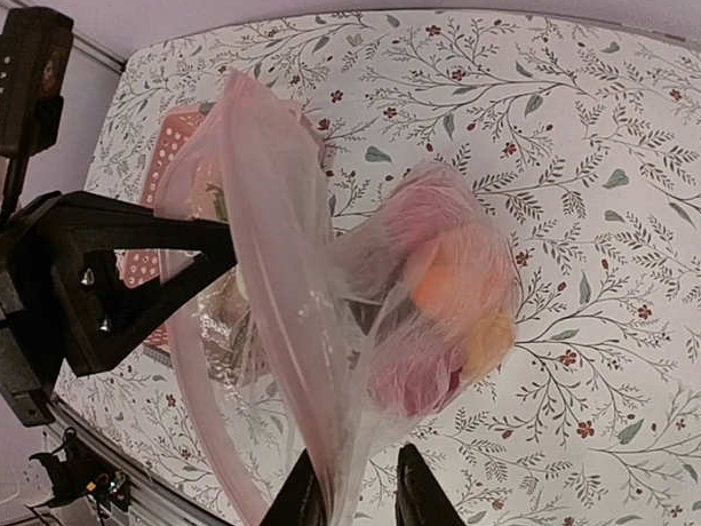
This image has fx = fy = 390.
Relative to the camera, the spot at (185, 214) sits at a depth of 0.15 m.
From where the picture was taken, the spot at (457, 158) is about 0.38 m away.
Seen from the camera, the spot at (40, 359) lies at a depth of 0.11 m.
